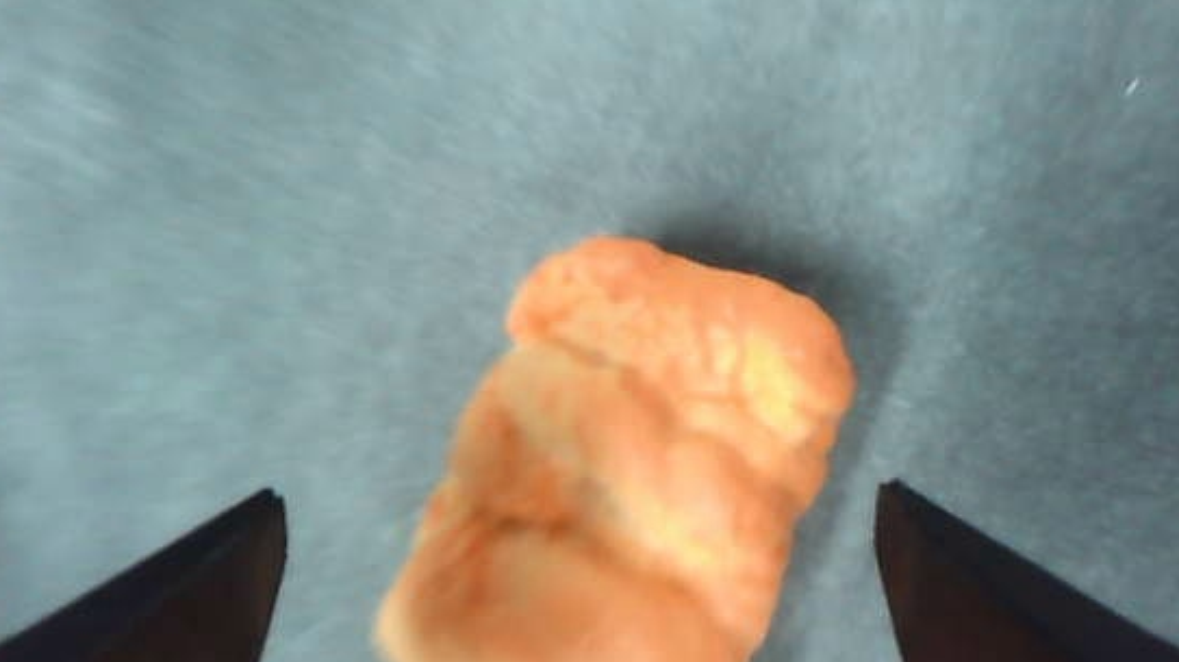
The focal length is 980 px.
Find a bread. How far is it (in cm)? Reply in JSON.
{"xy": [578, 606], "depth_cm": 13.9}
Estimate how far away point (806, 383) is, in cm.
14.3
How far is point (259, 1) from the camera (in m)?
0.210
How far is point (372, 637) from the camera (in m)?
0.183
